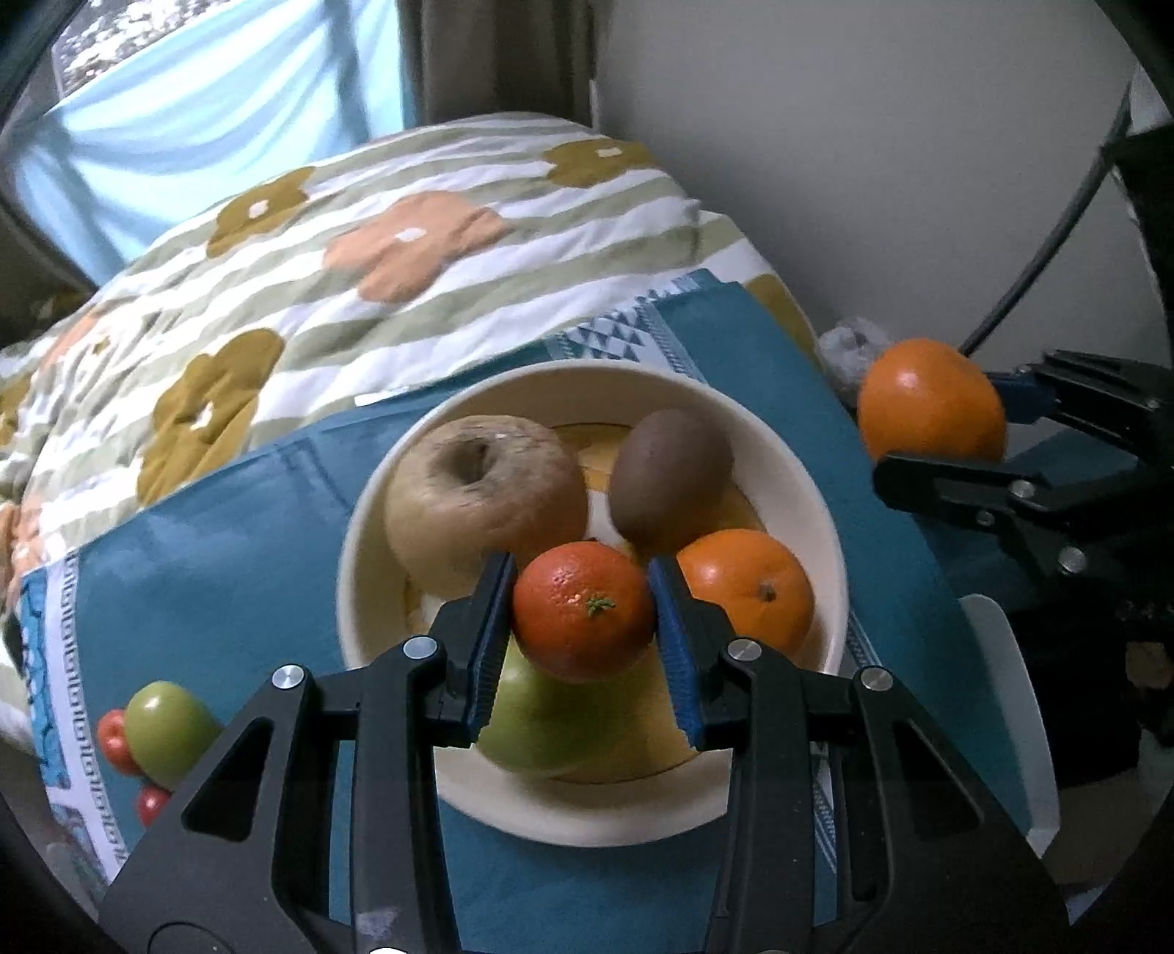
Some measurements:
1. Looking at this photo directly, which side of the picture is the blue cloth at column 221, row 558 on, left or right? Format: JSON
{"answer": "left"}
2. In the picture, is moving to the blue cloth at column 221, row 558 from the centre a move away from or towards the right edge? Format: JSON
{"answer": "away from"}
